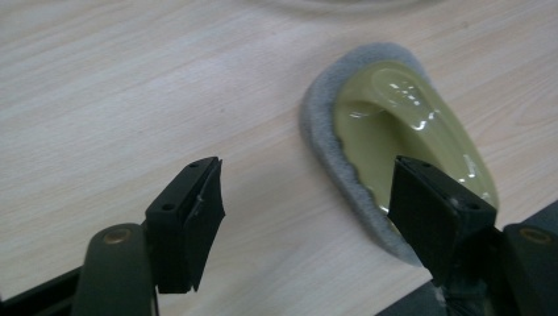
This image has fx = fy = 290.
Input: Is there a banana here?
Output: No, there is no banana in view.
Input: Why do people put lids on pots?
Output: A lid traps heat and steam, so food cooks faster.
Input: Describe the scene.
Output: A grey pad with a glossy olive-green plastic top lies on a pale wood-look surface. Two black gripper fingers reach in from the bottom of the view. Part of a curved rim shows at the top edge.
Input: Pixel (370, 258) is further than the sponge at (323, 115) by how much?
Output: approx. 3.8 cm
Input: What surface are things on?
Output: A pale wood-look tabletop
